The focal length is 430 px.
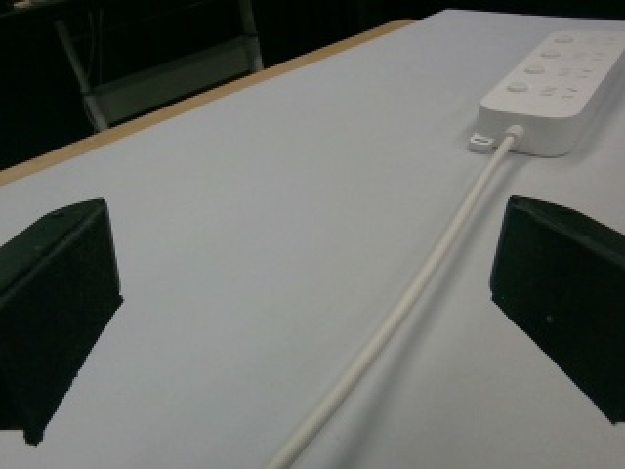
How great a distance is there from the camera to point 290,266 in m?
0.267

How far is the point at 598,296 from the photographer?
75 millimetres

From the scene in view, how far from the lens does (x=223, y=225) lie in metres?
0.311

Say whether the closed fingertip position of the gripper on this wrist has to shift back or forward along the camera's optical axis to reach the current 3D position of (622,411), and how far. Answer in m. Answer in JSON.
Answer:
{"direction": "back", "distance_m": 0.039}

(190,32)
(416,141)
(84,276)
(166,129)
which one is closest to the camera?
(84,276)

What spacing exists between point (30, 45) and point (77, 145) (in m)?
1.408

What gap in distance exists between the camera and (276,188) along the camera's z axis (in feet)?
1.128

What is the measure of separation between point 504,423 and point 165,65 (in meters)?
1.942

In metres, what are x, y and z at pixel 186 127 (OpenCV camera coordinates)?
(-0.142, -0.120, 0.466)

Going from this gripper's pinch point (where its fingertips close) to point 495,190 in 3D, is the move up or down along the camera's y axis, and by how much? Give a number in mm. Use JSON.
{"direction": "up", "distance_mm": 32}

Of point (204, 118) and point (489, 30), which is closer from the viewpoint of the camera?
point (204, 118)

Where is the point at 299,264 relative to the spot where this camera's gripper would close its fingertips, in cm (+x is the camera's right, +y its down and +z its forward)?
(-0.9, 1.7, 15.5)

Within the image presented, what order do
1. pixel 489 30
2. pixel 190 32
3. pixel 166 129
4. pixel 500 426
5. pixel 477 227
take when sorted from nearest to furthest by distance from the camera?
pixel 500 426, pixel 477 227, pixel 166 129, pixel 489 30, pixel 190 32

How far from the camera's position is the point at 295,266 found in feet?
0.874

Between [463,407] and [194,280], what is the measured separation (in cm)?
16.8

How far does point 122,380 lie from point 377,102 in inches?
14.48

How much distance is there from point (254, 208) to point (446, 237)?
0.144 meters

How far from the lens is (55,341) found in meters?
0.069

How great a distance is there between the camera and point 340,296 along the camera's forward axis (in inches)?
9.56

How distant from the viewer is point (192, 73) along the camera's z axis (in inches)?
74.29

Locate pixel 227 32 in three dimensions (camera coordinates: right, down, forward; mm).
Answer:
(-401, -948, 1955)

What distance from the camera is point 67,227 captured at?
0.250ft

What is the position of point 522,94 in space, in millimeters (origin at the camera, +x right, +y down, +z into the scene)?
(164, -110, 347)

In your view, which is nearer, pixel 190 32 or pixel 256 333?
pixel 256 333

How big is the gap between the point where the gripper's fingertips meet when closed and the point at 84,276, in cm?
5.6

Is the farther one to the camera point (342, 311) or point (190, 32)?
point (190, 32)

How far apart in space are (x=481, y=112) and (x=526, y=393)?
22.7 cm
